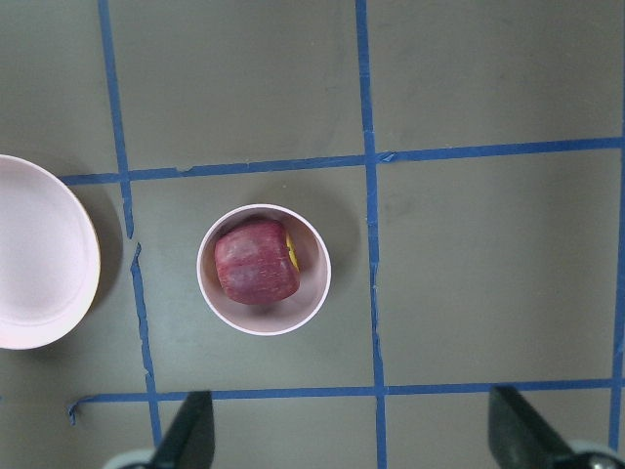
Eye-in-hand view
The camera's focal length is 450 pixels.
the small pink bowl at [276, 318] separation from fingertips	27 cm
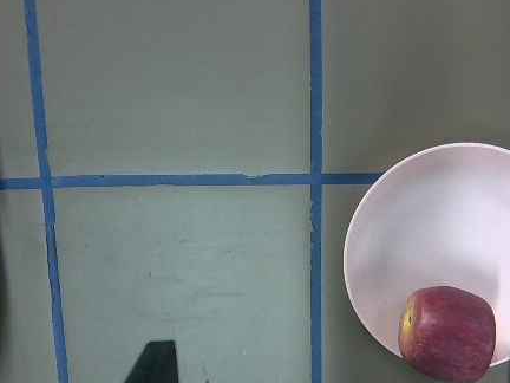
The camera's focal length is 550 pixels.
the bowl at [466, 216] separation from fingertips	35 cm
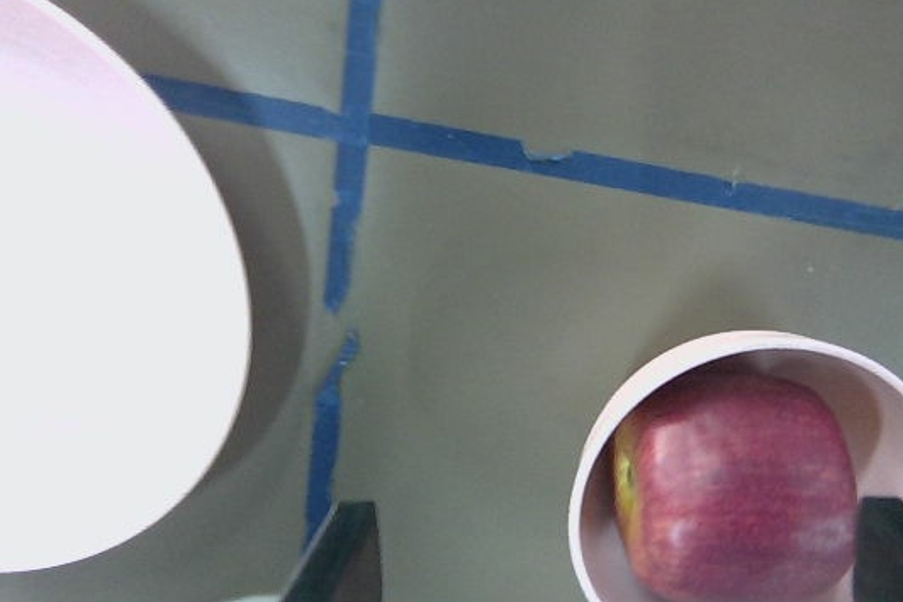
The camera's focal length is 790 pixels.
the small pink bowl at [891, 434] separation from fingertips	14 cm
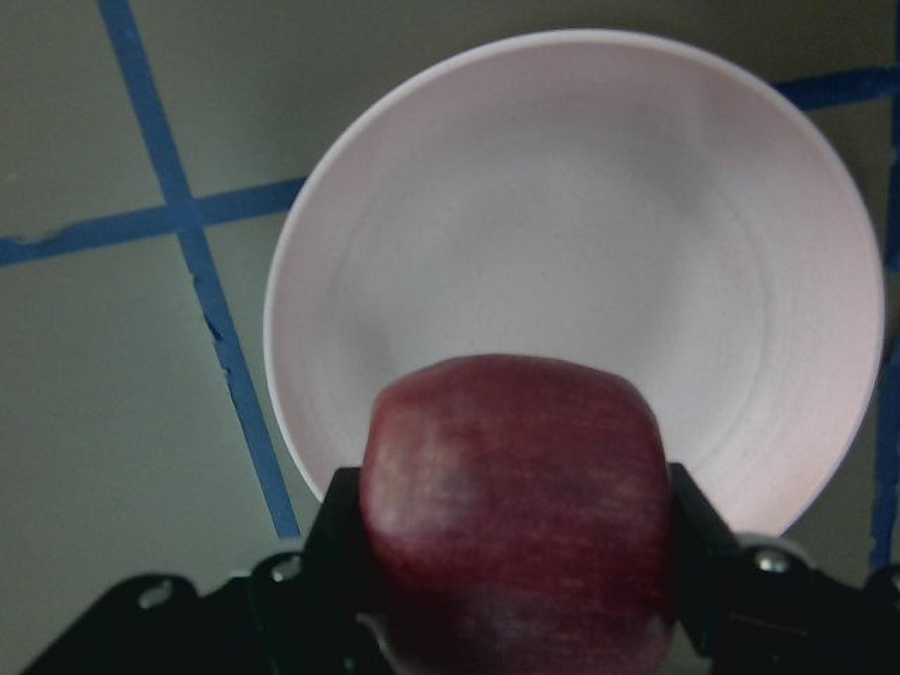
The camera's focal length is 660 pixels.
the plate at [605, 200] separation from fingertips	11 cm
